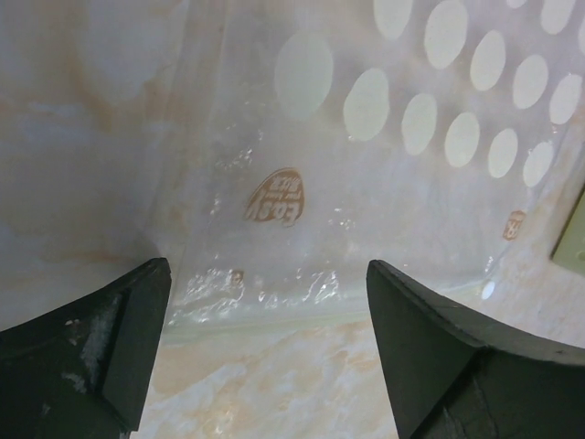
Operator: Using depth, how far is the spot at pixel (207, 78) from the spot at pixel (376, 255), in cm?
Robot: 13.9 centimetres
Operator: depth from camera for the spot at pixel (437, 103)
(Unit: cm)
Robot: 22.0 centimetres
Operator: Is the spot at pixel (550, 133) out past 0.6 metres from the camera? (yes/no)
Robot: no
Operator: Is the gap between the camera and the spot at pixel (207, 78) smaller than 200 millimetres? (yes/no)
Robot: yes
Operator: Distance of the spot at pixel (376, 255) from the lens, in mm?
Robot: 229 millimetres
